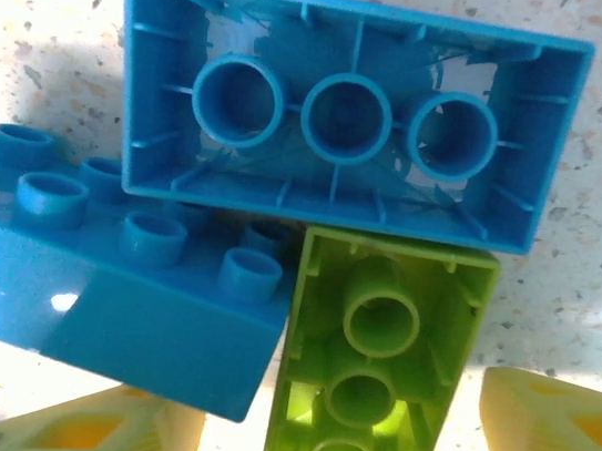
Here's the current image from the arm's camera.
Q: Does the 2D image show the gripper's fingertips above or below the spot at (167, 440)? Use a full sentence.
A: In the 2D image, the gripper's fingertips are above the spot at (167, 440).
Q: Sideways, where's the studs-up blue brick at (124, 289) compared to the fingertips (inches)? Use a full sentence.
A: The TCP must translate sideways to align with the studs-up blue brick at (124, 289), by 1.2 in to the left.
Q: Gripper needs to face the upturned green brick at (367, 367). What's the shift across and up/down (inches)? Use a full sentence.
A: In the wrist camera view, aligning the jaws with the upturned green brick at (367, 367) takes a move of 0.2 in to the right and 0.6 in up.
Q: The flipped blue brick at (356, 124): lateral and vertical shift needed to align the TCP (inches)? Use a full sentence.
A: You point straight at the flipped blue brick at (356, 124) after moving 0.1 in to the right and 2.1 in up.
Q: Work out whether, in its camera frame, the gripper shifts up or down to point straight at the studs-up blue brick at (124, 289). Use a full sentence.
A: In the wrist camera frame, the gripper points at the studs-up blue brick at (124, 289) by going up.
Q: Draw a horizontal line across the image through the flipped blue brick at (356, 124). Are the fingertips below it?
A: Yes.
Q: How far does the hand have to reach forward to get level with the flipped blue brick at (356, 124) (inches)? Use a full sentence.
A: The along-axis distance from the fingertips to the flipped blue brick at (356, 124) works out to 0.5 in.
